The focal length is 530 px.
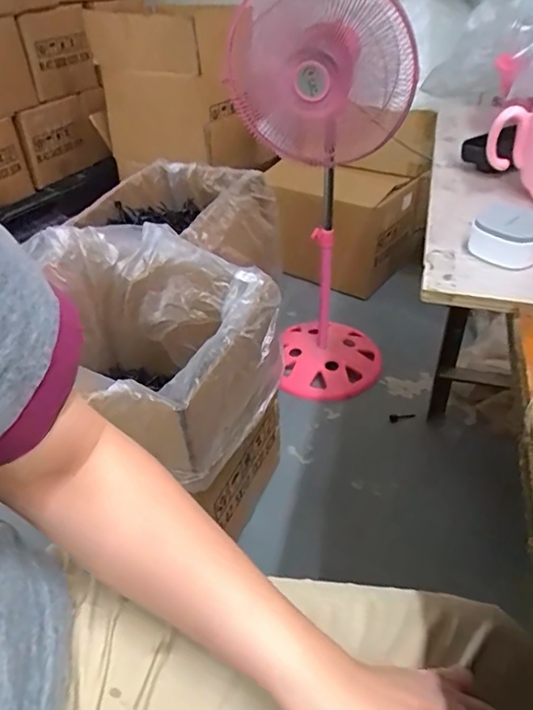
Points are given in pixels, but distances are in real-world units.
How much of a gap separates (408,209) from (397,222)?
4.8 cm

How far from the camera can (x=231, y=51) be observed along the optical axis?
98.3 cm

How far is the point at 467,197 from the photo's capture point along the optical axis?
0.508 meters

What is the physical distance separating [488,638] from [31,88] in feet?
7.749

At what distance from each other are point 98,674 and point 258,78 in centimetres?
101.7

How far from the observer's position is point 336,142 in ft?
3.308

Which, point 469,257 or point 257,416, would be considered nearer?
point 469,257

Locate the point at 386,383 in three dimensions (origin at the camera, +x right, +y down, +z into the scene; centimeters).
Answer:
(30.2, 7.2, 134.9)

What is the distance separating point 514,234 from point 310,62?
2.144ft

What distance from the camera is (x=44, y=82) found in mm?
2074

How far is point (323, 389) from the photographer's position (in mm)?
1323

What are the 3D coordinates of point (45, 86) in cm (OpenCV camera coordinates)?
(-89.6, -109.1, 210.1)

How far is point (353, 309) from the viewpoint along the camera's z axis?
167.7 centimetres

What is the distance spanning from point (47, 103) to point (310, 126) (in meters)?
1.599

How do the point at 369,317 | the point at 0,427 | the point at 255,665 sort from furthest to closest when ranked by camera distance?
the point at 369,317
the point at 255,665
the point at 0,427

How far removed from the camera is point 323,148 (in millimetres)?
991

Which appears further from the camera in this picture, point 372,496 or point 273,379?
point 372,496

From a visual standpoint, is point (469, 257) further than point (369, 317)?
No

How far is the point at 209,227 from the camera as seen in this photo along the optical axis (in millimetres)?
1120

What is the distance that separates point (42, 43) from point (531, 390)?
7.707 feet

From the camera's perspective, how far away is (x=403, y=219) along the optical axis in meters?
1.498

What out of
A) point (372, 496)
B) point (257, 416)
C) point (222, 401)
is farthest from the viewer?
point (372, 496)

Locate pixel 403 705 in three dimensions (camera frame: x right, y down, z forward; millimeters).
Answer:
(72, 183, 285)
